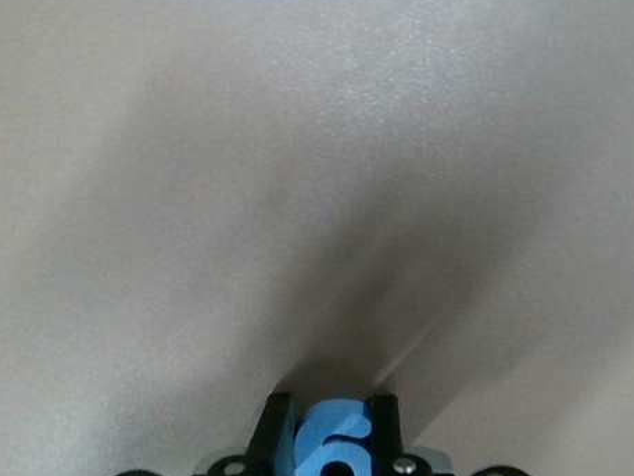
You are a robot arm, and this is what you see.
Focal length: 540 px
<question>need distance the point at 526,450 to the blue letter at 333,462
Use mm.</question>
<answer>56</answer>
<question>Estimate depth: the point at 192,468. Use mm.</question>
<answer>161</answer>
<question>i need the depth for the point at 285,349
Use mm.</question>
<answer>151</answer>
<question>How far is the blue letter at 333,462 from me, looking through this camera in mm?</question>
<answer>150</answer>
